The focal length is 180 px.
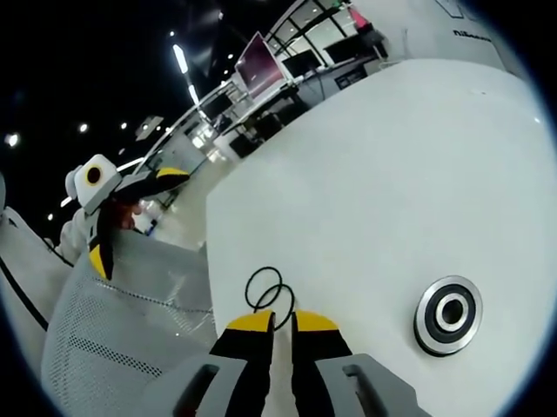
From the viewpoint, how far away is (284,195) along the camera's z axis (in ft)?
0.810

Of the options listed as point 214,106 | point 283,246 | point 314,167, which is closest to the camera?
point 283,246

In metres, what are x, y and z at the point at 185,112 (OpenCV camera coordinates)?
(-2.717, -3.135, 4.079)

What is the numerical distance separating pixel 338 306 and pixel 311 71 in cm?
279.7

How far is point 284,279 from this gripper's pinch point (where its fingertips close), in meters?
0.034

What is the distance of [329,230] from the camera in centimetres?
16.3

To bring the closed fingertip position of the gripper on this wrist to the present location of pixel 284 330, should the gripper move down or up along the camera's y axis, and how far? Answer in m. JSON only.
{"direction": "down", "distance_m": 0.022}

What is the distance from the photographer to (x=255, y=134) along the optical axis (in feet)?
11.571

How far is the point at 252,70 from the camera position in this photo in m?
0.565

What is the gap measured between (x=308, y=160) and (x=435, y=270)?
23.8cm

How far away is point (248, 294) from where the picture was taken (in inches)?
6.66

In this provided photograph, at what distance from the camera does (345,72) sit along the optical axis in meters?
1.394

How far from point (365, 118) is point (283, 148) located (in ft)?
0.618

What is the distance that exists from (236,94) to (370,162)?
5.212 metres

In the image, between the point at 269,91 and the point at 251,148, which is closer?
the point at 269,91

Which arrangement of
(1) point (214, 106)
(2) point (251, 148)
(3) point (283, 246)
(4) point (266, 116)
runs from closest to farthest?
(3) point (283, 246), (1) point (214, 106), (4) point (266, 116), (2) point (251, 148)

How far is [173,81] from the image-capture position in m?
2.555

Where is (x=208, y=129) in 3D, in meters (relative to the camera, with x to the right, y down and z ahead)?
(-2.034, -2.615, 4.429)

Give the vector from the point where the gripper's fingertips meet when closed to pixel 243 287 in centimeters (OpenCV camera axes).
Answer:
(-4.3, 0.6, 5.4)

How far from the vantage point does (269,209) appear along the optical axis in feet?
0.807

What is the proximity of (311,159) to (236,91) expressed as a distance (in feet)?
17.342

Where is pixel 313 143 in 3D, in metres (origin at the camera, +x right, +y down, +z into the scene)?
(0.060, -0.141, 0.308)

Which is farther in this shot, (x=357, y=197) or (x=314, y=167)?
(x=314, y=167)

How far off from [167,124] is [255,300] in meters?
5.552

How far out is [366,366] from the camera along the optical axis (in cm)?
4.4

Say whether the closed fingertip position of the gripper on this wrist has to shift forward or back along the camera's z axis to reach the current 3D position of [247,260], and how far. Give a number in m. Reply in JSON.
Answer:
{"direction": "forward", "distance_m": 0.079}
